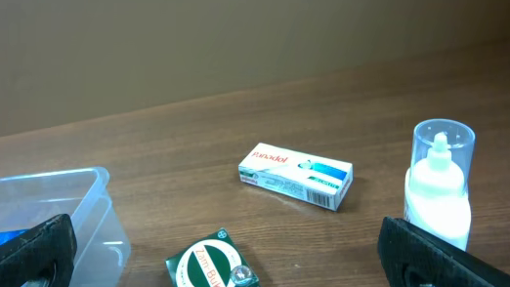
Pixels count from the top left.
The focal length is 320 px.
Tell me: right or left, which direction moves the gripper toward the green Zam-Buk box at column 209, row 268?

Left.

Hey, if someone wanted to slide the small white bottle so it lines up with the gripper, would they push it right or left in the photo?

Left.

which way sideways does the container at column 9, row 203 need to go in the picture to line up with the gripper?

Right.

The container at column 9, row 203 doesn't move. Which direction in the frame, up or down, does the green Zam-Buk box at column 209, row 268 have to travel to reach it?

Up.

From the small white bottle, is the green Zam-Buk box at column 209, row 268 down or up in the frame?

Down.

